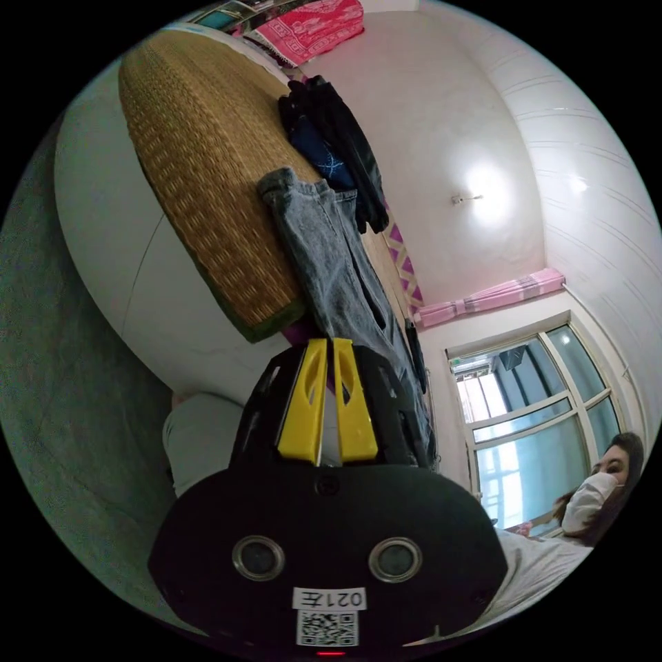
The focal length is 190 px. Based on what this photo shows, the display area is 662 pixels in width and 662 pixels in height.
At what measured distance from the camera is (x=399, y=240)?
2.008 metres

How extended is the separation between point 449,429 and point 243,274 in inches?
71.46

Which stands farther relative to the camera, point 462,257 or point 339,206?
point 462,257

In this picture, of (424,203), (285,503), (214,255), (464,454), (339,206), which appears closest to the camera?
(285,503)

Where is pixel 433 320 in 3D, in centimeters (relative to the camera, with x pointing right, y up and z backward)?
(120.6, 19.1, -221.2)

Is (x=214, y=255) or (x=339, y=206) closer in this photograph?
(x=214, y=255)

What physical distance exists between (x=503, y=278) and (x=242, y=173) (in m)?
3.000

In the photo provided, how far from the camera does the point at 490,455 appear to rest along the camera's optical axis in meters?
1.171

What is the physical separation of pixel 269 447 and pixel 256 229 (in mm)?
133

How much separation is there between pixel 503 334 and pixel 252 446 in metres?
2.487

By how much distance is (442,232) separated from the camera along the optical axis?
1.830 metres

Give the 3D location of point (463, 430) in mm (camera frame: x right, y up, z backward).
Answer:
(1082, -797, -1311)

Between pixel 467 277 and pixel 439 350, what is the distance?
1.042 metres

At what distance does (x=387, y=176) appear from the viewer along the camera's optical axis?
1.577 metres

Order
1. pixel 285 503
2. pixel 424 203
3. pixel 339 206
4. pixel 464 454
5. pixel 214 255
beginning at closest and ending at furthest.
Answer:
pixel 285 503 < pixel 214 255 < pixel 339 206 < pixel 464 454 < pixel 424 203

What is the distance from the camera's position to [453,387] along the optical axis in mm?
1631

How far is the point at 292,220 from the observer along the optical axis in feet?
0.414

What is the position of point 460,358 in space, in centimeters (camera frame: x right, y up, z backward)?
(137.9, -24.5, -186.6)

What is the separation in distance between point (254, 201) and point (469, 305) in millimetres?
2516

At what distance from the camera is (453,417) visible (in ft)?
4.673

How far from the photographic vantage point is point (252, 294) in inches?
5.23

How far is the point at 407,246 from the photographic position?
2.038 meters

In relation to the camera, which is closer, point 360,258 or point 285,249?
point 285,249
